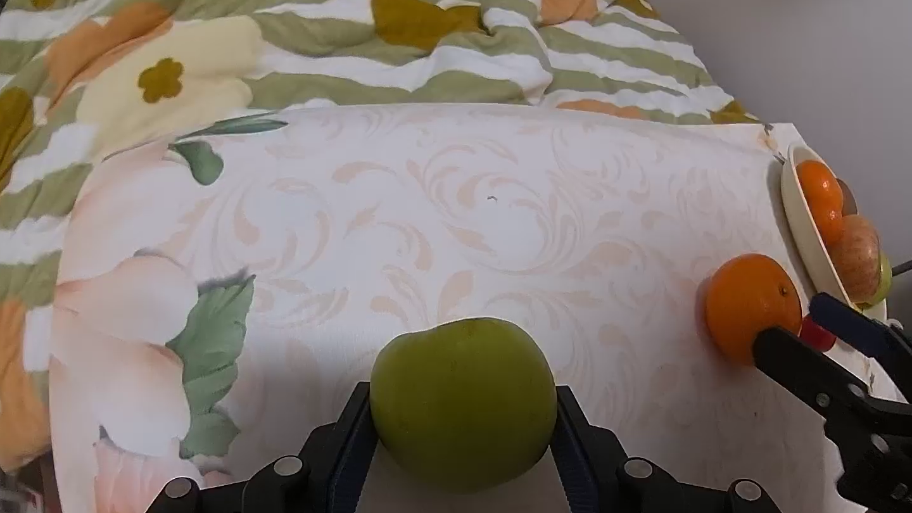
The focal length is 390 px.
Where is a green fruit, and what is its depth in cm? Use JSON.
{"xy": [462, 396], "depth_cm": 8.5}
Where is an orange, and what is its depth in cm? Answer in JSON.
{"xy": [750, 296], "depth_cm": 14.4}
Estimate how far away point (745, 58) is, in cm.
68.7
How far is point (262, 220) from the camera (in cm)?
13.9
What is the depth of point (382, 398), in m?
0.092
